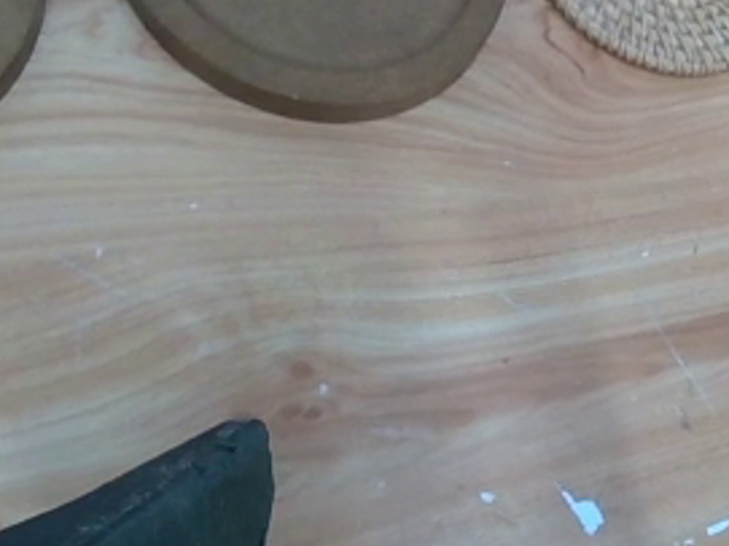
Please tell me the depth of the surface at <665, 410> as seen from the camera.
0.292 meters

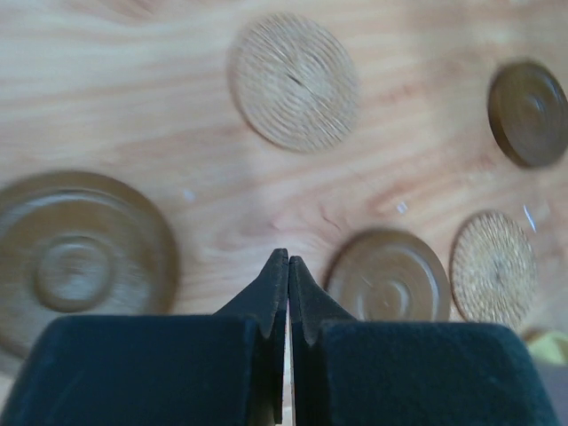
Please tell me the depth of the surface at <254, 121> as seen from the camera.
0.235 meters

